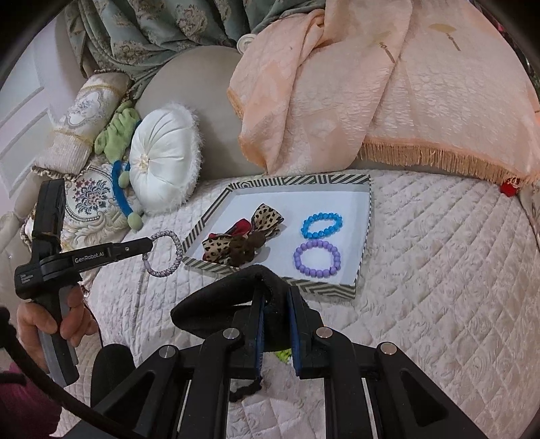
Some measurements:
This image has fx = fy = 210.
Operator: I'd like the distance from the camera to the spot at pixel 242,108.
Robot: About 467 mm.
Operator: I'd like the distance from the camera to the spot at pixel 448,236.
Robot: About 229 mm.
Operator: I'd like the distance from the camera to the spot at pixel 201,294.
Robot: About 116 mm.
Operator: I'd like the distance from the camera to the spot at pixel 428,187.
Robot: About 306 mm.
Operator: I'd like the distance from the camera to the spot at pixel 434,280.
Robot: About 202 mm.
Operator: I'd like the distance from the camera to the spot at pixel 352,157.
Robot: About 390 mm.
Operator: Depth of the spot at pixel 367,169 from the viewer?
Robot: Roughly 408 mm.
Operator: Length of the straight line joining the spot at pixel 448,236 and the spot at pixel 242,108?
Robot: About 538 mm, straight-line.
